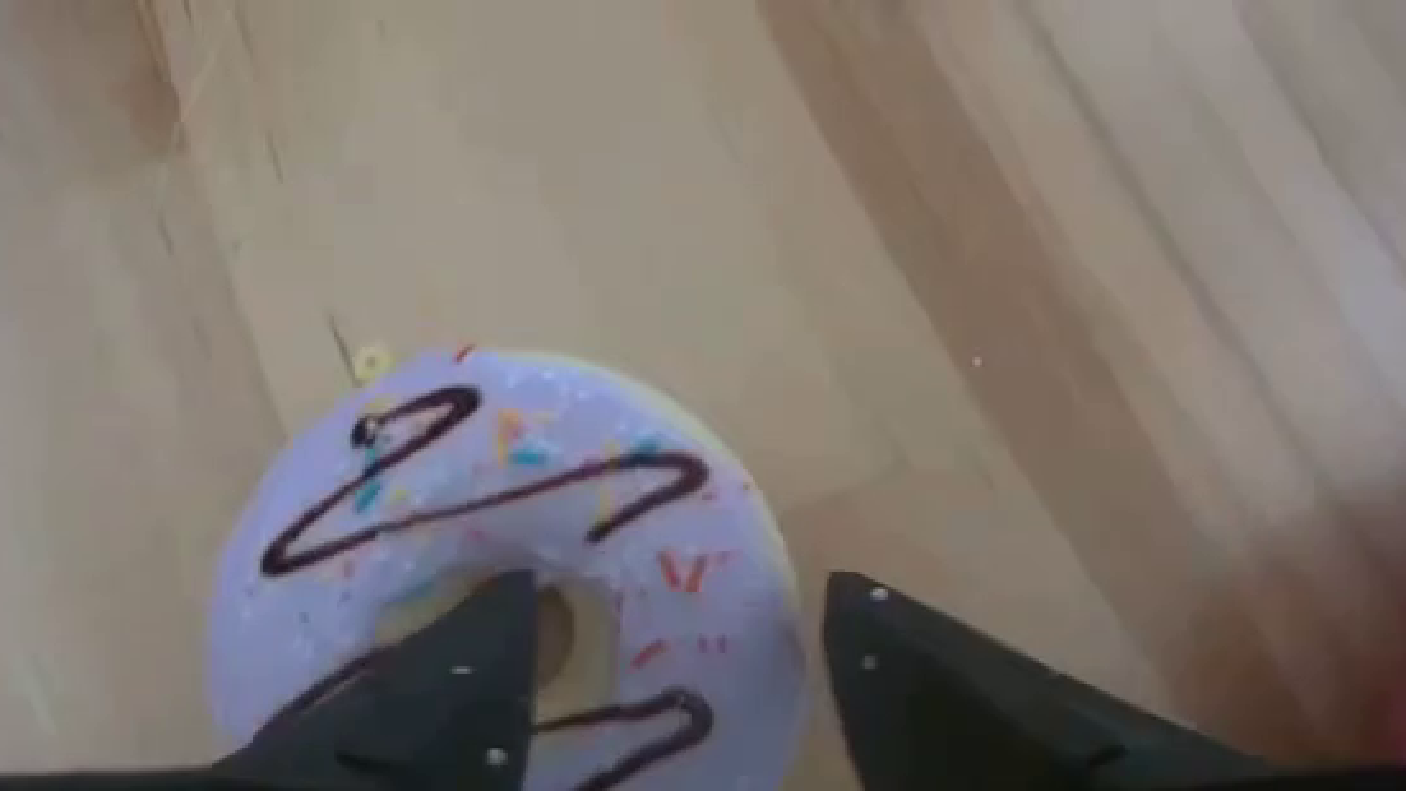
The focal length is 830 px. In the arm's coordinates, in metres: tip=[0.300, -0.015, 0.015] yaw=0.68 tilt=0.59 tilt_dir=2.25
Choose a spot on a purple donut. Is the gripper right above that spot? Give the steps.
Purple donut: at (685, 613)
Where the gripper would land: (695, 606)
Offset right in the image ≈ -0.002 m
Offset up in the image ≈ -0.001 m
Image right, in the arm's axes = (cos(yaw), sin(yaw)) = (cos(0.68), sin(0.68)) = (0.778, 0.629)
Image up, in the arm's axes = (-sin(yaw), cos(yaw)) = (-0.629, 0.778)
Move = offset right × image right + offset up × image up = -0.002 × (0.778, 0.629) + (-0.001) × (-0.629, 0.778) = (-0.001, -0.002) m
Goal = tip + move = (0.300, -0.015) + (-0.001, -0.002) = (0.299, -0.017) m
Length of the move = √((-0.001)² + (-0.002)²) = 0.002 m
Lined up (within 0.02 m)? 0.002 < 0.02, so yes
